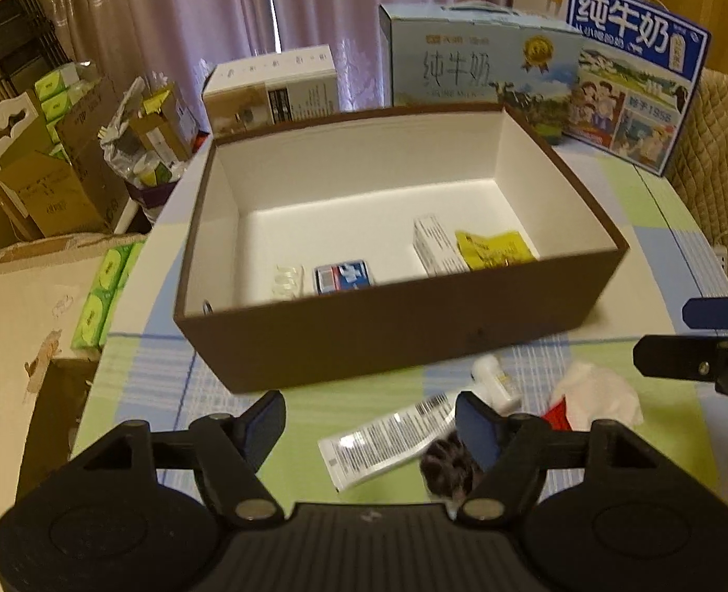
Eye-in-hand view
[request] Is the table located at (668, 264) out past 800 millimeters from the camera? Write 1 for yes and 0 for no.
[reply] 0
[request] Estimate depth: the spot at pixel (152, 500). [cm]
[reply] about 5.6 centimeters
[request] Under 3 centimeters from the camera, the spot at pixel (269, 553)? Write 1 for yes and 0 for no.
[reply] 0
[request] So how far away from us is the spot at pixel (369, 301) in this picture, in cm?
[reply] about 25.0 centimeters
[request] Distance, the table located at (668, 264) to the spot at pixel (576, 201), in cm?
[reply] about 21.6 centimeters
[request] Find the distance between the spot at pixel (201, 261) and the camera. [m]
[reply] about 0.305 meters
